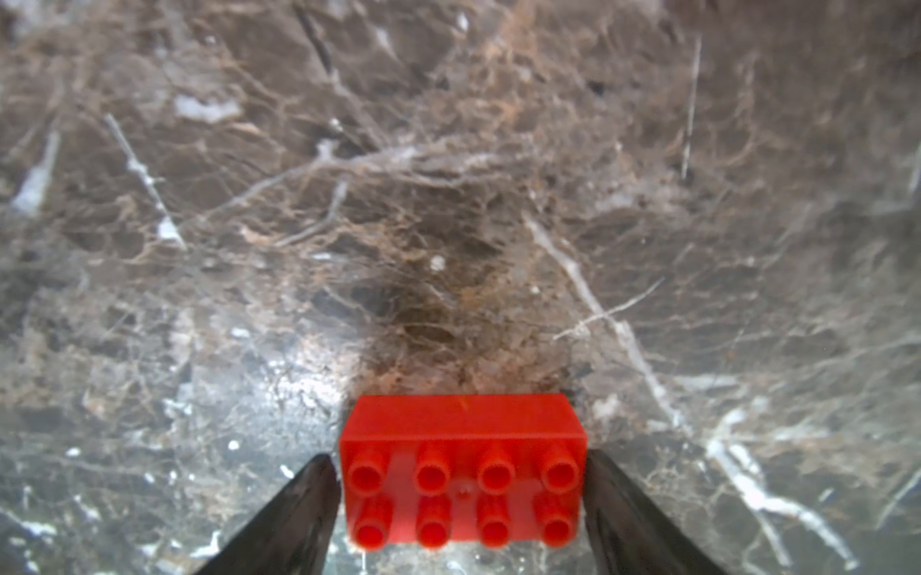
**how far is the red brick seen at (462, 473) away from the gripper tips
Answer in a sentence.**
The red brick seen at (462, 473) lies roughly 1.2 cm from the fingertips.

